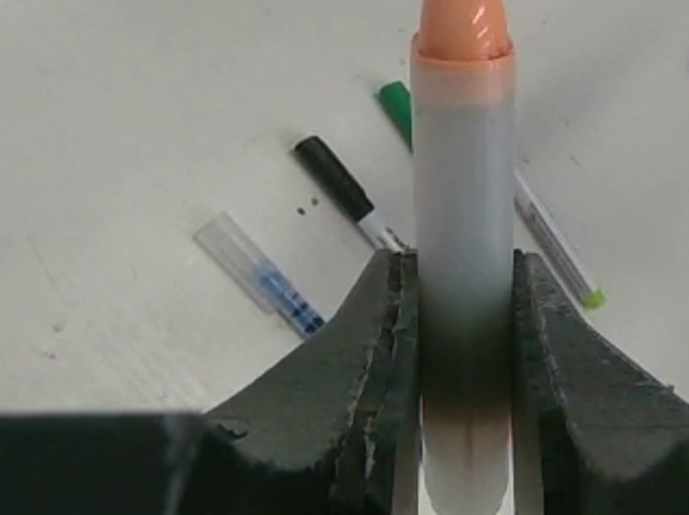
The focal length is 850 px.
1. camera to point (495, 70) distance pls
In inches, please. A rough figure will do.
The camera is 4 inches from point (495, 70).
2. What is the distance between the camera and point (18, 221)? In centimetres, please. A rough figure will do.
Close to 33 centimetres.
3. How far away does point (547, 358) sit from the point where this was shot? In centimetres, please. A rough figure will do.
Looks like 10 centimetres.
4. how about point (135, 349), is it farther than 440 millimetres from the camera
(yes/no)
no
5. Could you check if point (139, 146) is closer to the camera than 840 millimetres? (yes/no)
yes
